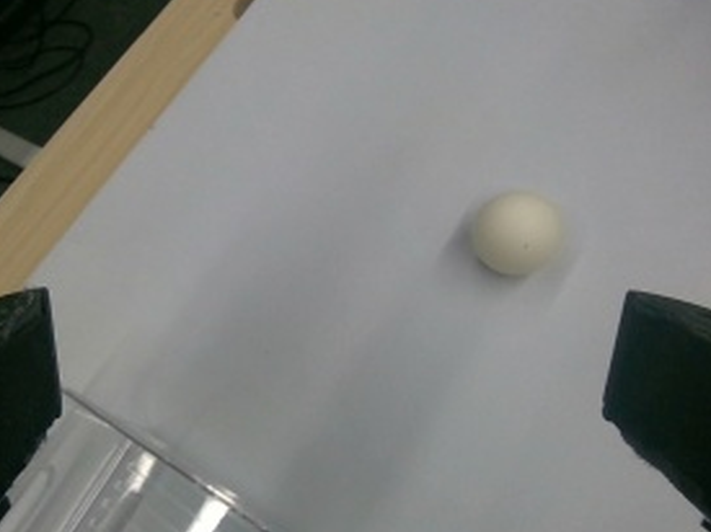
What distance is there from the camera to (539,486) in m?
0.245

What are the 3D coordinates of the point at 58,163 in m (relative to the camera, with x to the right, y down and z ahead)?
(-0.220, -0.076, 0.388)

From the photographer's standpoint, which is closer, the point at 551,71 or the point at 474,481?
the point at 474,481

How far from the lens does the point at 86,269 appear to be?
324mm

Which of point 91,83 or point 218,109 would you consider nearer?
point 218,109

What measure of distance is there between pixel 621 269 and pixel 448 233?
82mm

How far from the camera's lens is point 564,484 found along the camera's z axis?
24.5cm

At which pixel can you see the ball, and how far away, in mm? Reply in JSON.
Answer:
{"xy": [515, 233], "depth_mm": 259}

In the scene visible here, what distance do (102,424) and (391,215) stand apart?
19.2cm

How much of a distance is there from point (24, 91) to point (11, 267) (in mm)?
1410

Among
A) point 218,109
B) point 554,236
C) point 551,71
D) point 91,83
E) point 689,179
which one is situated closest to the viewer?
point 554,236

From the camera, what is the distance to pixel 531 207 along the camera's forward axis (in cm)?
26.2

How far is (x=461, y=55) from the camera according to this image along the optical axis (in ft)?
1.178

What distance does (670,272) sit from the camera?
0.922 feet

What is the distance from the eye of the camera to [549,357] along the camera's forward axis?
26.9 cm

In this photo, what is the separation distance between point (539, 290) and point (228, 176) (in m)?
0.188

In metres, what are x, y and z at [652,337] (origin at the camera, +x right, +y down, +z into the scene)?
(0.037, 0.009, 0.076)

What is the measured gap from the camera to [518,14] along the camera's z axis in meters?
0.368
